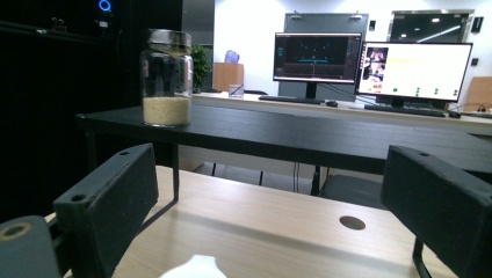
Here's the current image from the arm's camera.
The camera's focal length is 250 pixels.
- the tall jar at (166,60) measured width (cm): 5.7
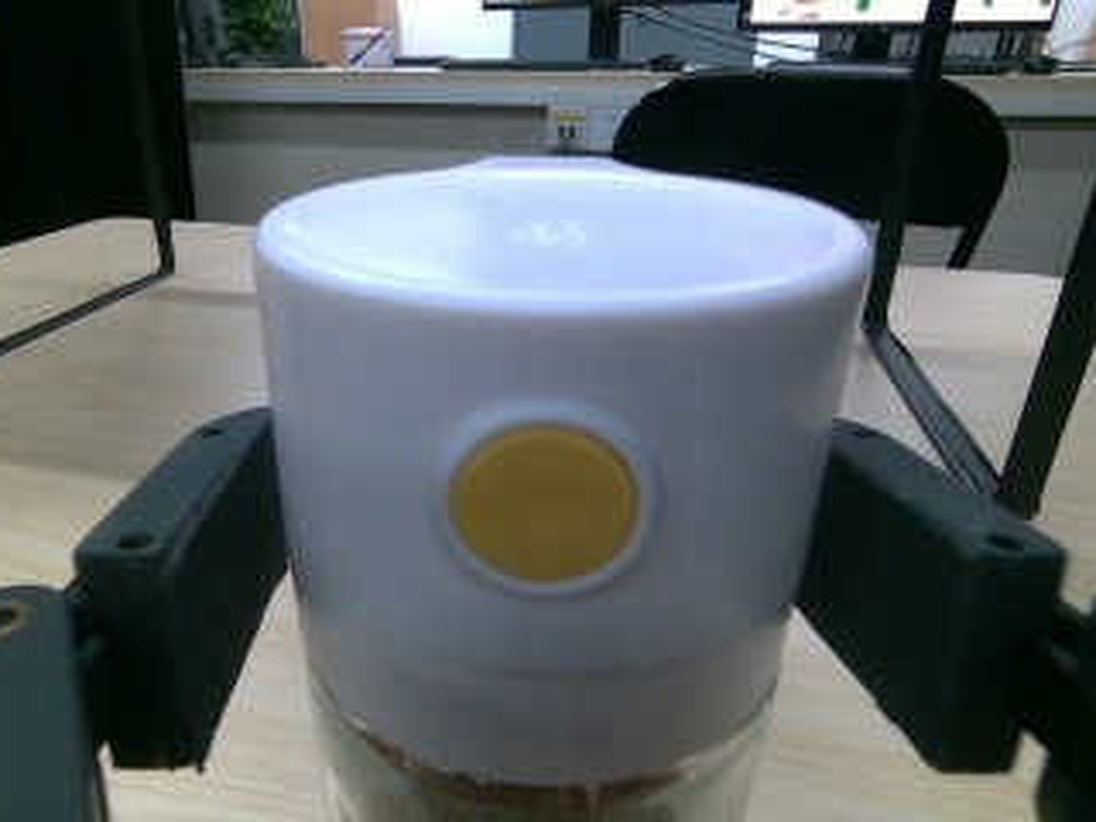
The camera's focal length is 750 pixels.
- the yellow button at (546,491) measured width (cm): 1.5
